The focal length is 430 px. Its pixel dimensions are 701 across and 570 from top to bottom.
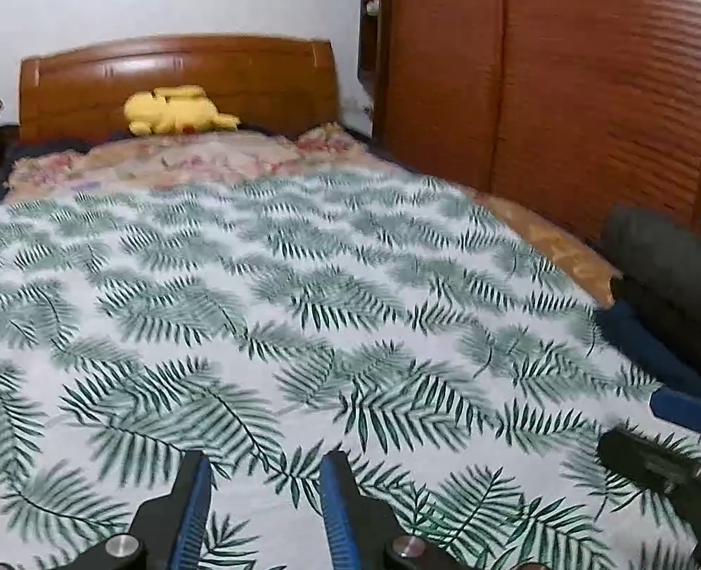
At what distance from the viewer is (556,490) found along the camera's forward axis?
11.79 inches

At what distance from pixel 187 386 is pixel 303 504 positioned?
168 millimetres

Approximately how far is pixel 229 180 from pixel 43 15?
4.525ft

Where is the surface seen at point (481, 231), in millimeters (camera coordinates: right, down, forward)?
(254, -108, 803)

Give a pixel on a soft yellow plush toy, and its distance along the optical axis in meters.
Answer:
(176, 112), 1.522 meters

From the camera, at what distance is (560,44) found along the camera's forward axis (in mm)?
882

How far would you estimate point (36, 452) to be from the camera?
25.8 centimetres

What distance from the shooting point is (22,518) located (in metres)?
0.201

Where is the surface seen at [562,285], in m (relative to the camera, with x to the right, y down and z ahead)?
(0.354, -0.011, 0.660)

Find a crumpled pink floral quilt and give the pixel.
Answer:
(200, 160)

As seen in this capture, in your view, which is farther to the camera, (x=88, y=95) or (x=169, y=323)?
(x=88, y=95)

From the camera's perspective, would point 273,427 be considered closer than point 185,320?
Yes

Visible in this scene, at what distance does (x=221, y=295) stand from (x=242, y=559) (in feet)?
1.229

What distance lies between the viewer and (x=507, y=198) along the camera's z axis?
117.5cm

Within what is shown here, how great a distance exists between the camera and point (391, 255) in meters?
0.717

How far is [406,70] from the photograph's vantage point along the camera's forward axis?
1.573m

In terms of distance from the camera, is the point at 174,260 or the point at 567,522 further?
the point at 174,260

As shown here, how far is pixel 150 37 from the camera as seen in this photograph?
1.567m

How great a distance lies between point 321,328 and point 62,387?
0.958ft
